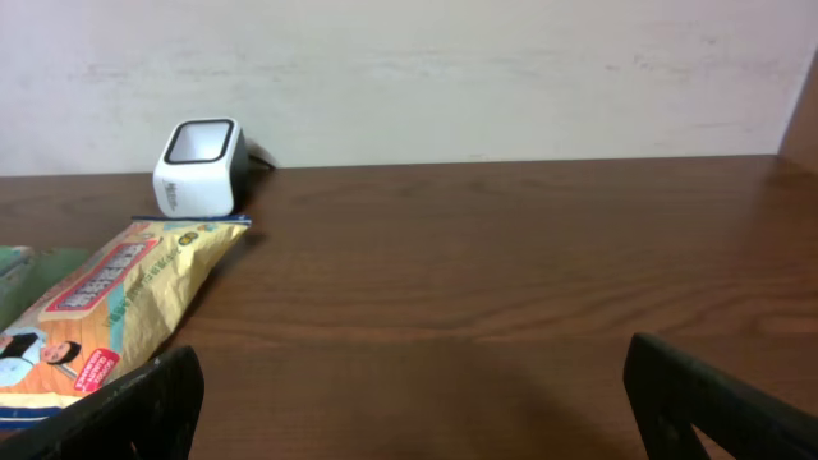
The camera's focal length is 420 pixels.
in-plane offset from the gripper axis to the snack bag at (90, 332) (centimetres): 21 left, 11 down
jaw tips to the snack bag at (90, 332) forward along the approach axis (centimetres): 15
